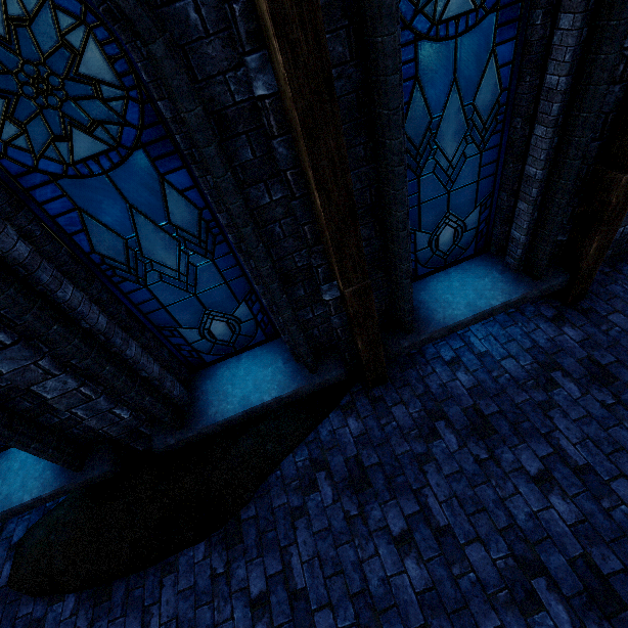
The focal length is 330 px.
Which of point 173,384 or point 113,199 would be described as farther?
point 173,384

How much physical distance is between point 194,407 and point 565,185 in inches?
184

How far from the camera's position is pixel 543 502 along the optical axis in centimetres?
312

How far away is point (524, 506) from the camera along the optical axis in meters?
3.13

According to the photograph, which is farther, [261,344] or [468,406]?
[261,344]

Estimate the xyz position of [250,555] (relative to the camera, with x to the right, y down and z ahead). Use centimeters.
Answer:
(-67, 252, 344)

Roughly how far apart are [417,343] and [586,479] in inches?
79.2

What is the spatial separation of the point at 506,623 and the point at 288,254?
358cm

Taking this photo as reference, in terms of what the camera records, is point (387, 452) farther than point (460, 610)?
Yes

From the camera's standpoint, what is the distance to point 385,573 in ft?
10.1

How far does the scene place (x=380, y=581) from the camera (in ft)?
9.99

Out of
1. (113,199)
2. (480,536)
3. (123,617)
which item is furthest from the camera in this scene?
(123,617)

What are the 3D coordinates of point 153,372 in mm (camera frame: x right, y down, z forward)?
(-1708, 625, 3511)

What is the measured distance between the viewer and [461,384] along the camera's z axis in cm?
406

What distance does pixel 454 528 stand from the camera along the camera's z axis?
3.16 meters

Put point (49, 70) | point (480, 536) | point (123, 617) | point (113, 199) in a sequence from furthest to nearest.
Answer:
point (123, 617), point (480, 536), point (113, 199), point (49, 70)

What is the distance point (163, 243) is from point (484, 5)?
3.29 m

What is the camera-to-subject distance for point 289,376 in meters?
4.01

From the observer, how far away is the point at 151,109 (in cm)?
236

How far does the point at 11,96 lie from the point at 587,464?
5576mm

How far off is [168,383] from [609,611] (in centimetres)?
440

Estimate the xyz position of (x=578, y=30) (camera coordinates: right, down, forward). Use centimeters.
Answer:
(197, -211, 239)

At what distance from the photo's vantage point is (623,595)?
2.62 m
